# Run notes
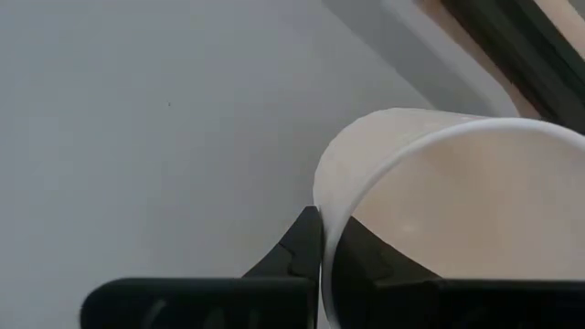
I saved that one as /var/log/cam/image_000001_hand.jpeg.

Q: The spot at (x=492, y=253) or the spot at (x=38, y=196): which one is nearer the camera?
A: spot at (x=492, y=253)
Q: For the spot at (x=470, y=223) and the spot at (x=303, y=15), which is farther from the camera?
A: spot at (x=303, y=15)
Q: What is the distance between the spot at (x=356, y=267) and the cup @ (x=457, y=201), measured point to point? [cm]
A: 9.7
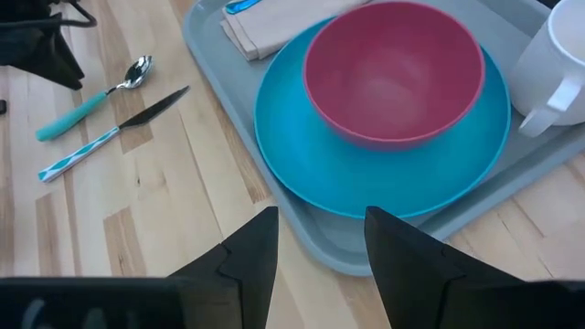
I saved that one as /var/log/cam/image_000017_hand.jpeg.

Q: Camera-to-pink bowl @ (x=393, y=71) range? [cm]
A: 32.4
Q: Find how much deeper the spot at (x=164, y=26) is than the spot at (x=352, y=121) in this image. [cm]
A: 14.9
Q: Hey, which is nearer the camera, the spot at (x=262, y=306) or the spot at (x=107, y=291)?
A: spot at (x=107, y=291)
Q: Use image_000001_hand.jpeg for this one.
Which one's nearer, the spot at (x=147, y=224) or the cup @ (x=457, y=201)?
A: cup @ (x=457, y=201)
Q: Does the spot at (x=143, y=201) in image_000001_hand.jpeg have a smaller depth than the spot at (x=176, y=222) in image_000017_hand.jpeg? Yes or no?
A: yes
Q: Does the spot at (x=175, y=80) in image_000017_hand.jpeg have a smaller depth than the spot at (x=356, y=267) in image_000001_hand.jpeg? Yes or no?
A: no
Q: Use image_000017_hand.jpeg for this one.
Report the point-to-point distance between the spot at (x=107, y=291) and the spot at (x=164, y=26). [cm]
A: 53.1
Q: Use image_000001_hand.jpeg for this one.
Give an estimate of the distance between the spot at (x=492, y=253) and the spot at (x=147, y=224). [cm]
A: 18.4
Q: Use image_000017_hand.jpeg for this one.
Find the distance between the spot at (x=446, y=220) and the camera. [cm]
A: 27.4
